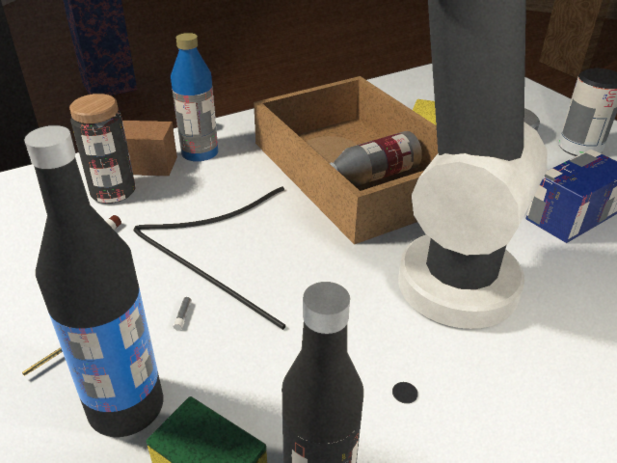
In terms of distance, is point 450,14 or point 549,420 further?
point 549,420

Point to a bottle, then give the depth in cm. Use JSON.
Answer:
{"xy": [379, 158], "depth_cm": 86.4}

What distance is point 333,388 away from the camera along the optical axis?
408mm

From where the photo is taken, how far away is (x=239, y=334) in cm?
66.3

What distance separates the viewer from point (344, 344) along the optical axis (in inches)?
15.67

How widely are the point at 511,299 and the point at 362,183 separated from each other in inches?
11.43

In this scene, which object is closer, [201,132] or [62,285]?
[62,285]

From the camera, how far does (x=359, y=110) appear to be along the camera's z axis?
1042 millimetres

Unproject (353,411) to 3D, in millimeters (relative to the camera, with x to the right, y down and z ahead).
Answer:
(31, 126, 423)

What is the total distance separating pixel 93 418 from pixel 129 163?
0.408m

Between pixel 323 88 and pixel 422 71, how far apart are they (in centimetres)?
32.3

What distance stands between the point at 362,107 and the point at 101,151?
17.71 inches

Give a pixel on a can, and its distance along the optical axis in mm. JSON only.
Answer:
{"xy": [592, 111], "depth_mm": 915}

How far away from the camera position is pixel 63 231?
431mm

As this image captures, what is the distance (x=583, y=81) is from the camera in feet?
2.974

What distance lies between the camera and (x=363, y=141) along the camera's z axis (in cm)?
99.6

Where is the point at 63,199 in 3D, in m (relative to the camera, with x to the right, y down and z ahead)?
(-0.174, -0.023, 0.418)

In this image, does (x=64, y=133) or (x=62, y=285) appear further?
(x=62, y=285)

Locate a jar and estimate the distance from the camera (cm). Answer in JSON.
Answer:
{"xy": [102, 148], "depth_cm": 79.4}

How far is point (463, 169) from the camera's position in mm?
571
